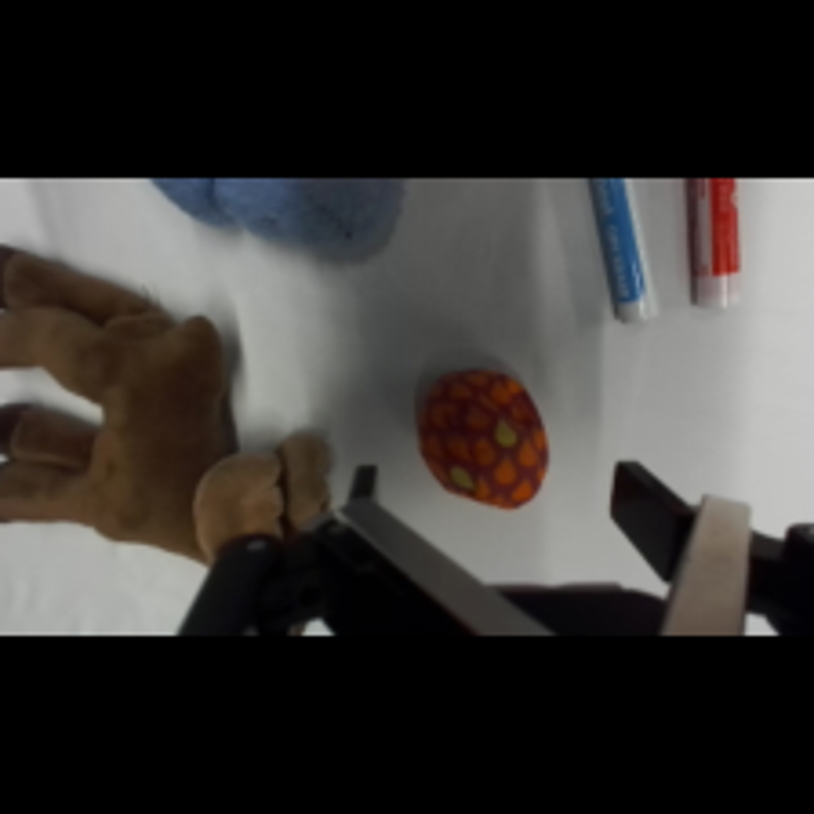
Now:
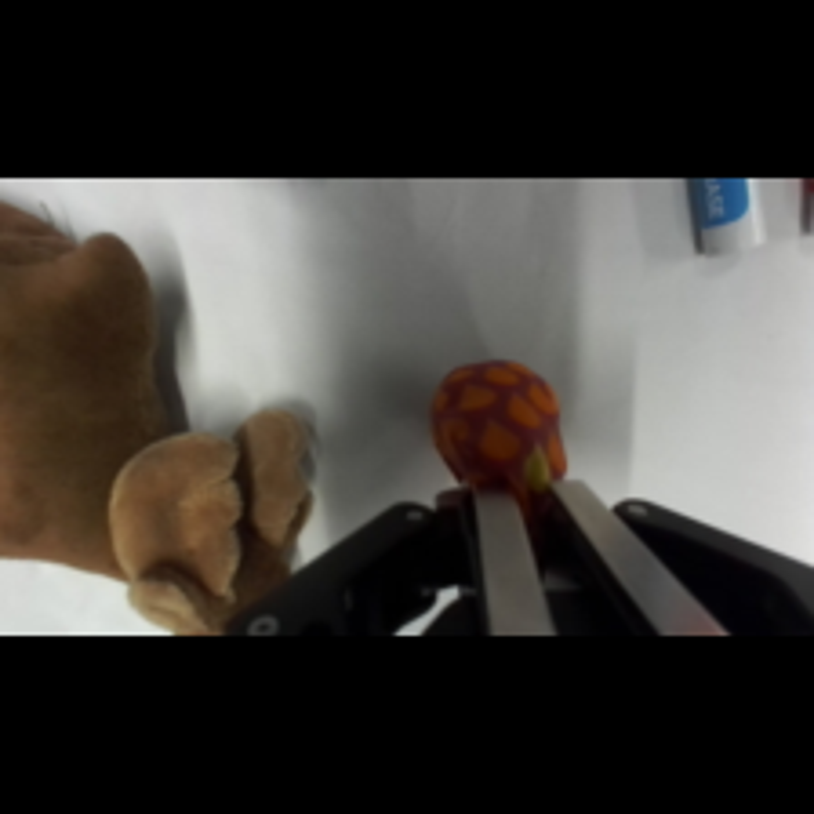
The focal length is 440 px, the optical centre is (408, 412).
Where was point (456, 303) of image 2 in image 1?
[439, 354]
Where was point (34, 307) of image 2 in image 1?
[151, 368]
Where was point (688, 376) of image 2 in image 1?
[614, 407]
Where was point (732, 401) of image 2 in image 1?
[648, 426]
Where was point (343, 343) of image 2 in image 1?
[356, 383]
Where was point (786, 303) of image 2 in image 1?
[684, 354]
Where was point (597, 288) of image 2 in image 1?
[543, 344]
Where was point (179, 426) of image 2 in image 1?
[233, 445]
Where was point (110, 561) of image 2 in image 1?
[192, 543]
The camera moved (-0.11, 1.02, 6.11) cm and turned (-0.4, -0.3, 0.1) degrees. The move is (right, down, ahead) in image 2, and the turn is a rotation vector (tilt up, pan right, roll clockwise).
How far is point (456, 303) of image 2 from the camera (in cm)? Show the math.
In image 1: (439, 354)
Lens distortion: small
Corrected for the turn = (439, 354) rotated by (0.4, 0.3, -0.1) degrees = (441, 351)
Shift in y = 351 - 303 = 48 px
Pixels from centre = 351 - 412 = -61 px
Depth = (focal length * move down - pixels from centre * move ahead) / shift = (440 * 1.02 - (-61) * 6.11) / 48 = (448.8 - (-372.71)) / 48 = 821.51 / 48 = 17.1 cm
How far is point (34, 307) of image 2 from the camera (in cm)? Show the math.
In image 1: (151, 368)
Lens distortion: small
Corrected for the turn = (151, 368) rotated by (0.4, 0.3, -0.1) degrees = (154, 365)
Shift in x = 154 - 34 = 120 px
Pixels from centre = 154 - 408 = -254 px
Depth = (focal length * move right - pixels from centre * move ahead) / shift = (440 * (-0.11) - (-254) * 6.11) / 120 = (-48.4 - (-1551.94)) / 120 = 1503.54 / 120 = 12.5 cm
